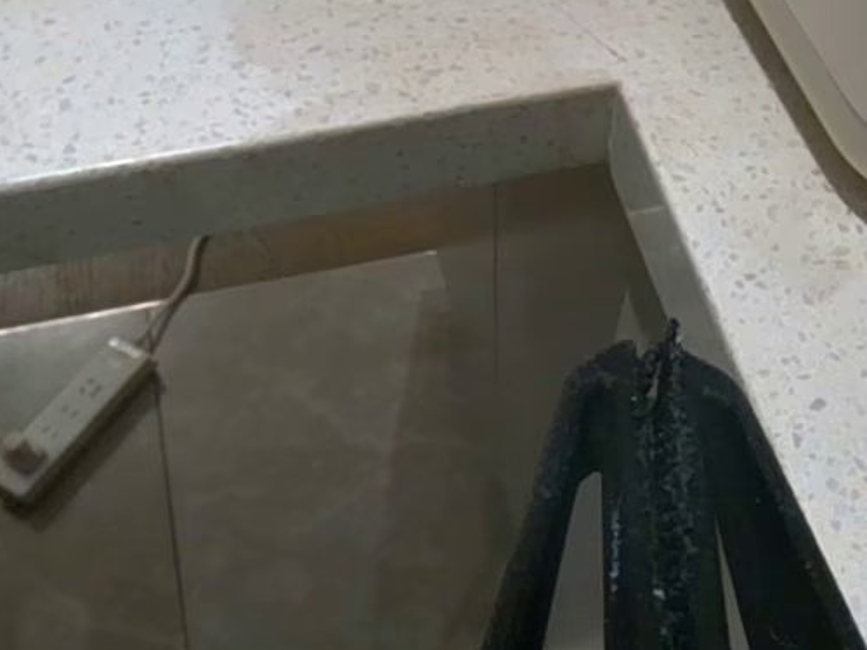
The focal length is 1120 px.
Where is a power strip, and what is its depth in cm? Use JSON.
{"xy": [44, 448], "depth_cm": 122.2}
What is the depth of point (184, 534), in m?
1.210
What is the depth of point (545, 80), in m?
0.365
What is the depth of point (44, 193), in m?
0.340
